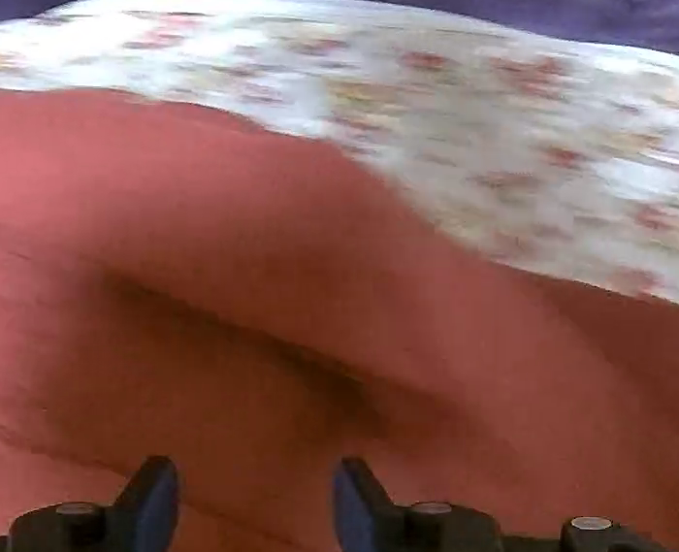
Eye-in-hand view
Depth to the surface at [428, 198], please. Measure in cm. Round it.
35 cm.
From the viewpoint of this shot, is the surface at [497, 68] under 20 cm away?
Nope.
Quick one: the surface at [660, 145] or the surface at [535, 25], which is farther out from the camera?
The surface at [535, 25].
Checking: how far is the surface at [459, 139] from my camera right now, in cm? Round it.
39 cm.
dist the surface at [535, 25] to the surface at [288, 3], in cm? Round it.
19 cm.
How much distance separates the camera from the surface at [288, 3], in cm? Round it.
50 cm.
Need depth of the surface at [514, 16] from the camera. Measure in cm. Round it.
52 cm.
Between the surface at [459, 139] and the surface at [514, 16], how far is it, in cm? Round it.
19 cm.
